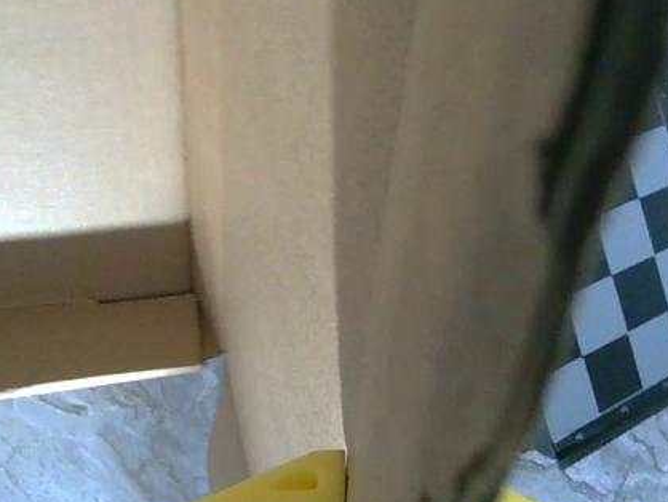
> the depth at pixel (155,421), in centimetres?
Estimated at 33.9 cm.
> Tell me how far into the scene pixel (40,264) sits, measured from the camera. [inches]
Roughly 11.6 in.
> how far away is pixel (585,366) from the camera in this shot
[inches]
I'd say 15.3 in.
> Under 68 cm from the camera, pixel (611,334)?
Yep.
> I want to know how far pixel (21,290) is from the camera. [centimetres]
About 29.9 cm from the camera.
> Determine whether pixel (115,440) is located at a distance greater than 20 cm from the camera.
Yep.
